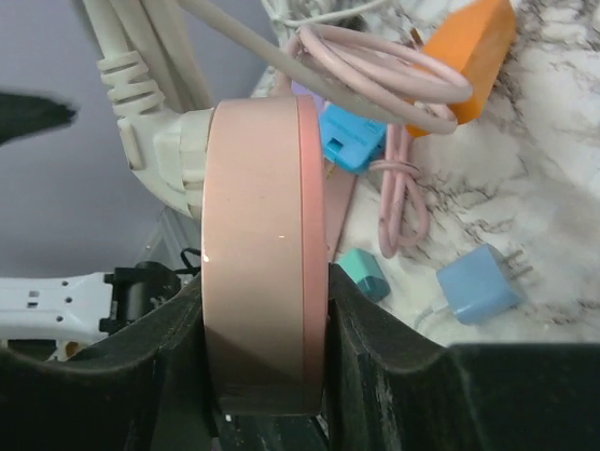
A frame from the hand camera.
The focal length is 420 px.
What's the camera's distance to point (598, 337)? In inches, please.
10.0 in
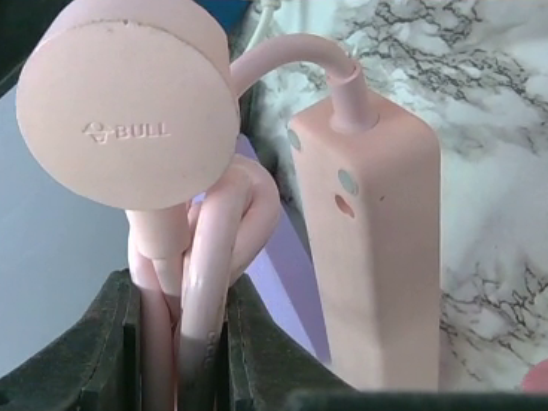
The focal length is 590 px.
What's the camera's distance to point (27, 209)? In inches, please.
21.4 in
